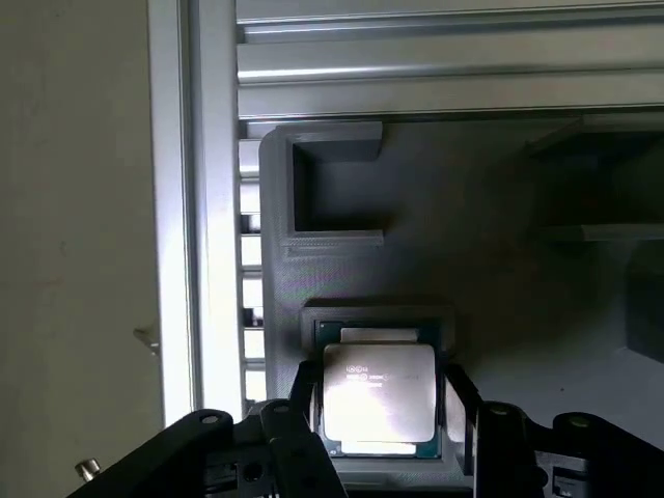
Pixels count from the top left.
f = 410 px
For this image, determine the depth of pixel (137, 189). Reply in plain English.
Pixel (137, 189) sits 1.044 metres from the camera.

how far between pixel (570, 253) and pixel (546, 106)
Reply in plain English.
The actual distance between pixel (570, 253) and pixel (546, 106) is close to 0.060 metres.

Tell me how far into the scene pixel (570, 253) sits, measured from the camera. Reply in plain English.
As far as I can tell, pixel (570, 253) is 0.158 metres from the camera.

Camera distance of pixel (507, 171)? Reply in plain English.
Pixel (507, 171) has a depth from the camera of 0.158 metres.

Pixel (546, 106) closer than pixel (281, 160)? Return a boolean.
False

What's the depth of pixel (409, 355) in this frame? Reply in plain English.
As far as I can tell, pixel (409, 355) is 0.149 metres from the camera.

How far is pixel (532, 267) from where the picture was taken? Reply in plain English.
The camera is separated from pixel (532, 267) by 0.159 metres.

